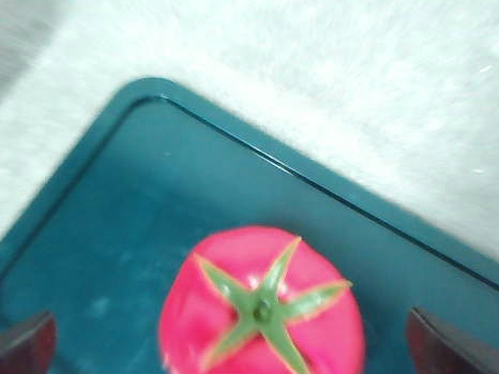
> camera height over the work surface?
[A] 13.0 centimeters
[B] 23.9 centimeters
[B] 23.9 centimeters
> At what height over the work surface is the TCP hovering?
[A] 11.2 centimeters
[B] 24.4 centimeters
[A] 11.2 centimeters
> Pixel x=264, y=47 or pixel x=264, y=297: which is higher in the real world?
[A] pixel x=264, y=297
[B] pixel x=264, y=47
[A] pixel x=264, y=297
